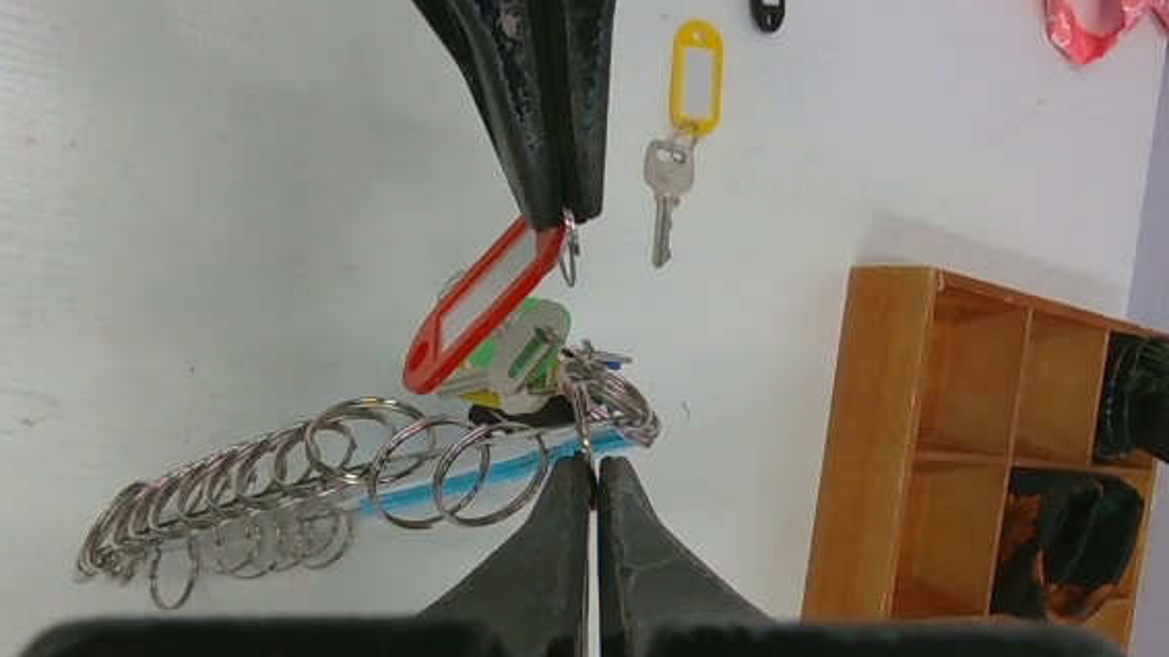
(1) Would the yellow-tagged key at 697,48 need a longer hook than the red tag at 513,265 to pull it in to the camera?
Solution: Yes
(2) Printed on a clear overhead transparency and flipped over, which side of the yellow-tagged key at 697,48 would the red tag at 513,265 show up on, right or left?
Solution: Right
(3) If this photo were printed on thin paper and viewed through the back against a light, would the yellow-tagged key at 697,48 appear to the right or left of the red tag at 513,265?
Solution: Left
